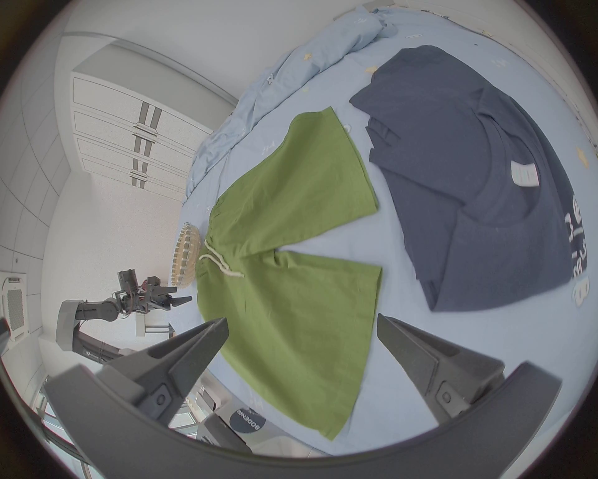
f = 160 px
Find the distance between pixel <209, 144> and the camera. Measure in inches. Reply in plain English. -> The distance from the camera to pixel <209, 144> is 30.1 inches.
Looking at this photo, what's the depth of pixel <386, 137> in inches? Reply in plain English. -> In camera coordinates, pixel <386, 137> has a depth of 7.8 inches.
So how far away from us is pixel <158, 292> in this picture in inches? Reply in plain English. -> Pixel <158, 292> sits 13.1 inches from the camera.
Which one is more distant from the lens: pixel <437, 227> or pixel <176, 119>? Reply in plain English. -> Of pixel <437, 227> and pixel <176, 119>, the one farther from the camera is pixel <176, 119>.
